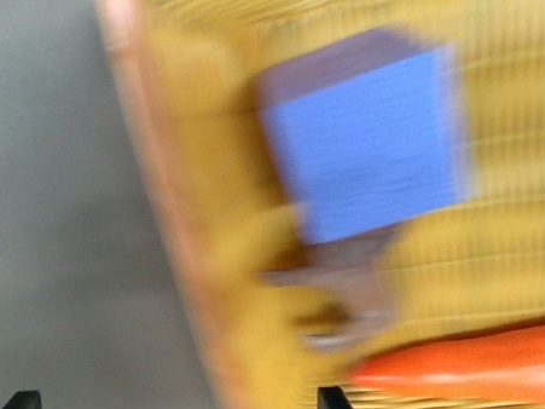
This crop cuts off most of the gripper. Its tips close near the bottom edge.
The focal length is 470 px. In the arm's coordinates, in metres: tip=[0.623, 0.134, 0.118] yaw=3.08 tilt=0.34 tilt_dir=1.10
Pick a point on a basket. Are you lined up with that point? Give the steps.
Basket: pixel (201, 10)
Where the gripper would land: (202, 314)
Gap right in the picture ~ -0.002 m
Gap up in the picture ~ 0.123 m
Picture right, in the arm's axes = (cos(yaw), sin(yaw)) = (cos(3.08), sin(3.08)) = (-0.998, 0.062)
Picture up, in the arm's axes = (-sin(yaw), cos(yaw)) = (-0.062, -0.998)
Move = gap right * picture right + gap up * picture up = -0.002 * (-0.998, 0.062) + 0.123 * (-0.062, -0.998) = (-0.006, -0.123) m
Target = tip + move = (0.623, 0.134) + (-0.006, -0.123) = (0.617, 0.011) m
Length of the move = sqrt((-0.006)**2 + (-0.123)**2) = 0.123 m
Lined up (within 0.02 m)? 0.123 >= 0.02, so no
